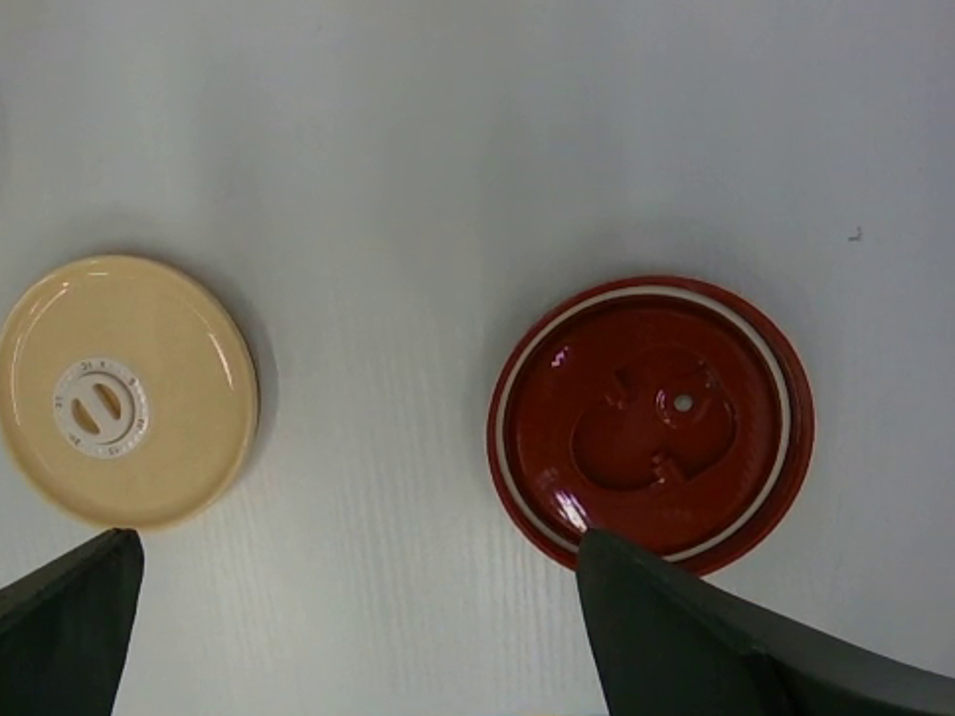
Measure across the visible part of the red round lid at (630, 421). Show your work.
True size ≈ 11.6 cm
Opposite edges: (491, 415), (813, 431)
Apparent size = √((813 − 491)² + (431 − 415)²) = 322 px
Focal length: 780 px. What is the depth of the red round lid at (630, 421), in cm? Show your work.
Depth = focal length × true size / apparent size = 780 × 11.6 / 322 = 28.1 cm
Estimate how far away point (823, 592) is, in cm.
30.4
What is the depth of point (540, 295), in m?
0.297
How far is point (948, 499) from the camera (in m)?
0.290
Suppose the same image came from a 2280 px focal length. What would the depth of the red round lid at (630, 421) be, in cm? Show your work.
Depth = focal length × true size / apparent size = 2280 × 11.6 / 322 = 82.1 cm
